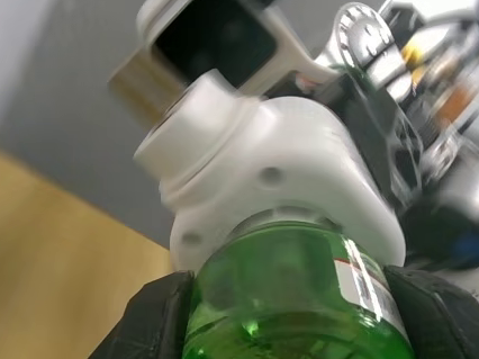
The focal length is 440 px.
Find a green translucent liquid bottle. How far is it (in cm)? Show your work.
Position in the image: (298, 355)
Opposite edges: (186, 335), (406, 335)
Apparent size = 406 - 186 = 220 px
True size: about 3.8 cm
Depth = focal length * true size / apparent size = 440 * 3.8 / 220 = 7.6 cm
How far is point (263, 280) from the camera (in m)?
0.080
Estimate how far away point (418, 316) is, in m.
0.079
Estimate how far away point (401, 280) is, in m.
0.087
